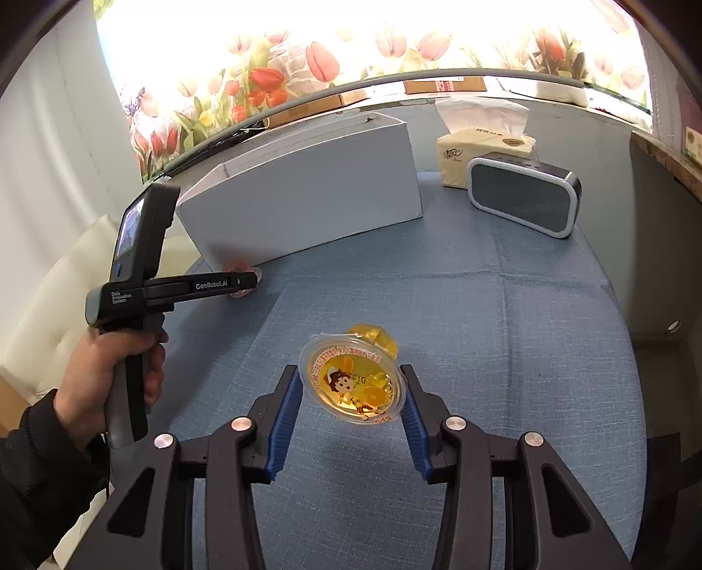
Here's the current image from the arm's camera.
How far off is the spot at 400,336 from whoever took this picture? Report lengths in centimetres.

The spot at 400,336 sits about 20.0 centimetres away.

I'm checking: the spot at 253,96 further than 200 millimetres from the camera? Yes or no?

Yes.

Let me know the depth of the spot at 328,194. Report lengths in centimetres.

28.1 centimetres from the camera.

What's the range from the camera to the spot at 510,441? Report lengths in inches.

The spot at 510,441 sits about 2.7 inches away.

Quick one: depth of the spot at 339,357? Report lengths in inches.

Its depth is about 4.2 inches.

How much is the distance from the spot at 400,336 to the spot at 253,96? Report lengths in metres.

My estimate is 0.603 metres.

